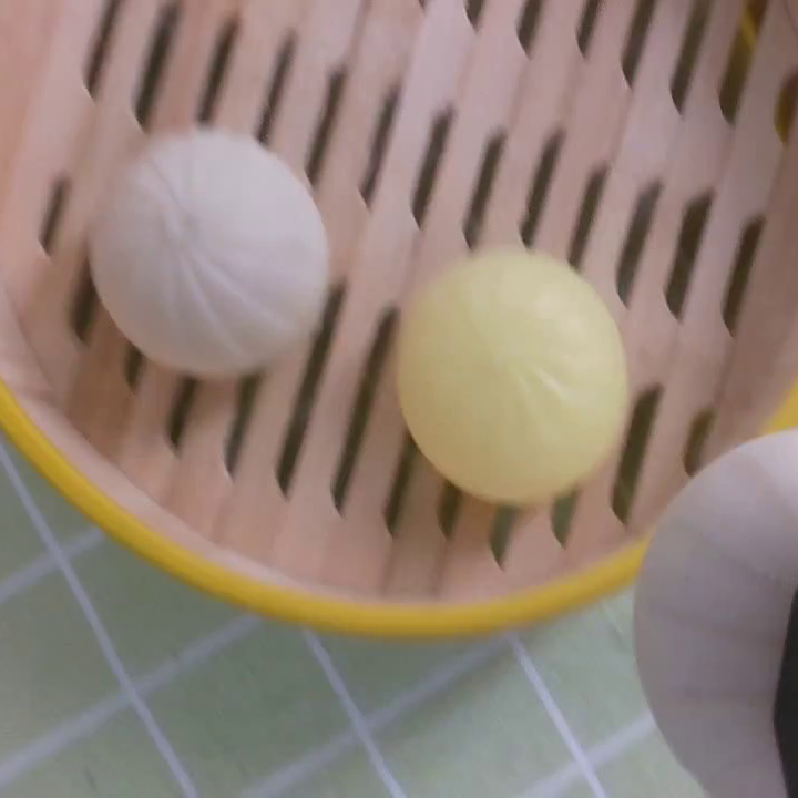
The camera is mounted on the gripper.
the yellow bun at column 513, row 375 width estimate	5 cm
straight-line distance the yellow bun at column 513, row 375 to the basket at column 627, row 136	8 cm
